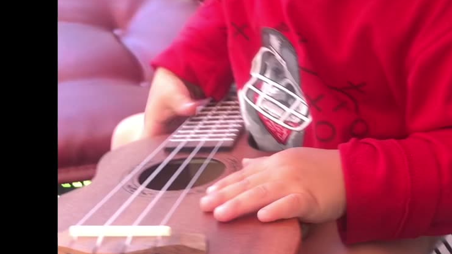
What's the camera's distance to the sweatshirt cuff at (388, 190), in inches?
About 19.5 in.
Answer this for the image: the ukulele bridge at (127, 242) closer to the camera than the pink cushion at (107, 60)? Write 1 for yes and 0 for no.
1
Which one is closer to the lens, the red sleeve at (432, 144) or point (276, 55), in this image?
the red sleeve at (432, 144)
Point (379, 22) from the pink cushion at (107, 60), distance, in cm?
About 33.4 cm apart.
